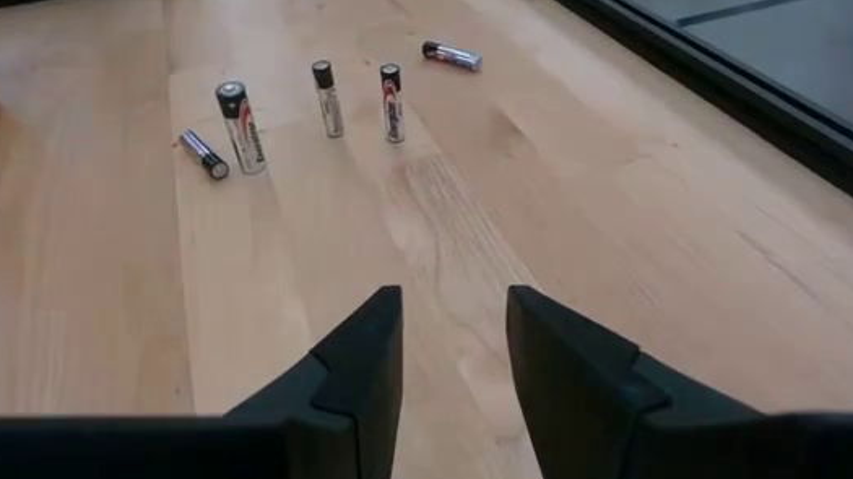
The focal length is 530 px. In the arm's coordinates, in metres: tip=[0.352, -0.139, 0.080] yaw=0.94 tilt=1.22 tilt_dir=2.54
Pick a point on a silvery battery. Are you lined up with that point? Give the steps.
Silvery battery: pixel (389, 72)
Where the gripper would land if it went straight down: (459, 472)
Error right in the picture: about -0.021 m
Error up in the picture: about 0.175 m
Picture right, in the arm's axes = (cos(yaw), sin(yaw)) = (cos(0.94), sin(0.94)) = (0.590, 0.808)
Picture up, in the arm's axes = (-sin(yaw), cos(yaw)) = (-0.808, 0.590)
Move = error right * picture right + error up * picture up = -0.021 * (0.590, 0.808) + 0.175 * (-0.808, 0.590) = (-0.154, 0.086) m
Goal = tip + move = (0.352, -0.139) + (-0.154, 0.086) = (0.198, -0.053) m
Distance to move = sqrt((-0.154)^2 + 0.086^2) = 0.176 m
Lined up (within 0.02 m)? 0.176 >= 0.02, so no
